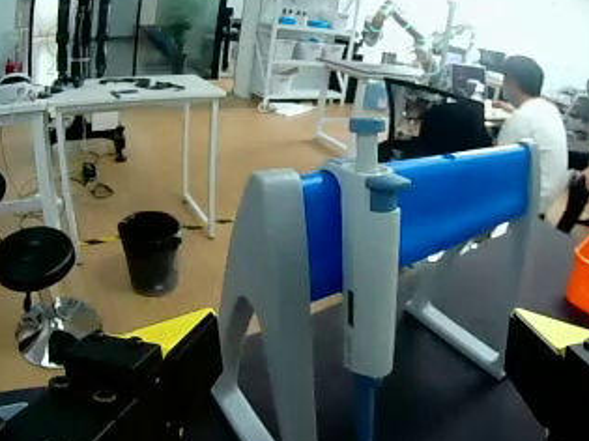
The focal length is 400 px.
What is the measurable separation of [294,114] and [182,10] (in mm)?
2533

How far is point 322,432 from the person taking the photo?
1.139 ft

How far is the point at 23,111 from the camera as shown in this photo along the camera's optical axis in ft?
4.015

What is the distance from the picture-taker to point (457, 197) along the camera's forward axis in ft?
0.880

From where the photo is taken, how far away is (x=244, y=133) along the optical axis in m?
3.530

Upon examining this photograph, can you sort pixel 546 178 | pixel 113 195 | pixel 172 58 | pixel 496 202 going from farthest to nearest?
pixel 172 58
pixel 113 195
pixel 546 178
pixel 496 202

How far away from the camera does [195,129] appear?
3.523 m

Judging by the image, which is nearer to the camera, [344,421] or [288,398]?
[288,398]

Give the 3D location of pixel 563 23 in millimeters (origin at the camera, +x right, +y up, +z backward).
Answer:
(3528, 2588, -3904)

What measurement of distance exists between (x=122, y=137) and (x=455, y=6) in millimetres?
2771

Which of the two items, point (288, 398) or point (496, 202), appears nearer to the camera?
point (288, 398)

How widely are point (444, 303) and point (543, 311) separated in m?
0.167

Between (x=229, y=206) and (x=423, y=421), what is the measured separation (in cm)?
207.2

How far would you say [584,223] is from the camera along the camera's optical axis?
7.676 feet

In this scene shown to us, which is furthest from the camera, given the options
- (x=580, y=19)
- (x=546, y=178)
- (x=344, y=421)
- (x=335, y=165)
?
(x=580, y=19)

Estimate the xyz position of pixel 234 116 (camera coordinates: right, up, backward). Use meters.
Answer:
(-0.637, 1.052, -3.987)

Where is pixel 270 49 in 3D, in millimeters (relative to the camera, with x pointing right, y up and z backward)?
(-320, 1909, -4193)

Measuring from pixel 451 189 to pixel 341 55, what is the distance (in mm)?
4949

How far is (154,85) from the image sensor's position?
65.40 inches

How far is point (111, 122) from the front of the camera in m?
2.712

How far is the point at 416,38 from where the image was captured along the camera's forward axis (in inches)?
99.69

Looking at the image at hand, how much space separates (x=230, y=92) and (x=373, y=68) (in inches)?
91.62

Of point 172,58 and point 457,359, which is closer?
point 457,359
